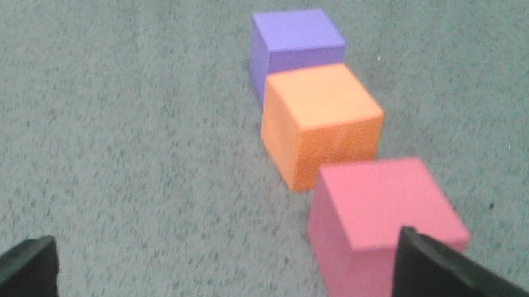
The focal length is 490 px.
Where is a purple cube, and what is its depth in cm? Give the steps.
Location: (298, 39)
Edges: (250, 62), (331, 22)
Span in pixels = sqrt((331 - 250)**2 + (62 - 22)**2) = 90 px
True span ~ 7.4 cm
Distance = focal length * true span / span in pixels = 490 * 7.4 / 90 = 40.3 cm
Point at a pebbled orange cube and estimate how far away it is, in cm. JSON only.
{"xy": [322, 119], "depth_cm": 30.7}
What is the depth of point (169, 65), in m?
0.459
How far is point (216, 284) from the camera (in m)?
0.287
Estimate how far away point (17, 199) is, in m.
0.335
